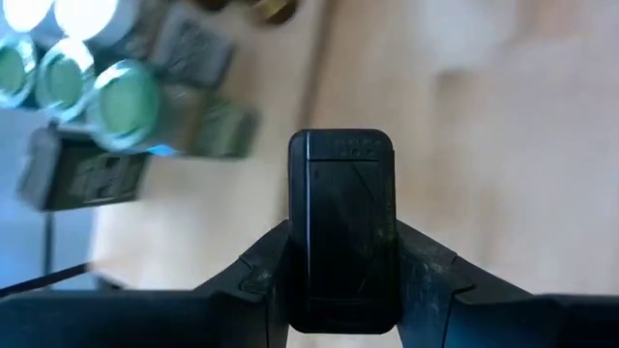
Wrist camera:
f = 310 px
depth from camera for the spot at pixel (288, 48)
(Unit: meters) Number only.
0.244

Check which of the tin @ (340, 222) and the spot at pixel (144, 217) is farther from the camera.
spot at pixel (144, 217)

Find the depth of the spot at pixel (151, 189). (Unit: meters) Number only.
0.292

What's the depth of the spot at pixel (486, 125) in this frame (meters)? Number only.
0.239

